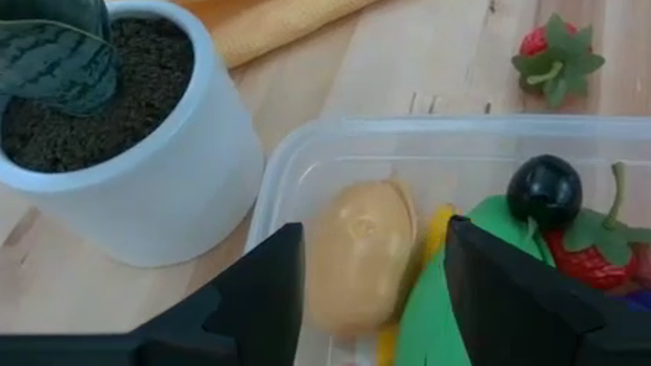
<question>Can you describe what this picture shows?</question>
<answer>A gripper reaches over a clear plastic container of toy-like food, with a potted plant beside it on a wooden surface.</answer>
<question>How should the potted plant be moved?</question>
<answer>Keep it upright and grip gently.</answer>
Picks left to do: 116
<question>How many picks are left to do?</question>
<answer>There are 116 picks left to do.</answer>
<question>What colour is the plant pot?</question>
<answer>The plant pot is white.</answer>
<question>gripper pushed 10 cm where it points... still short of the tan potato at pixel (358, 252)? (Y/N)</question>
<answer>N</answer>
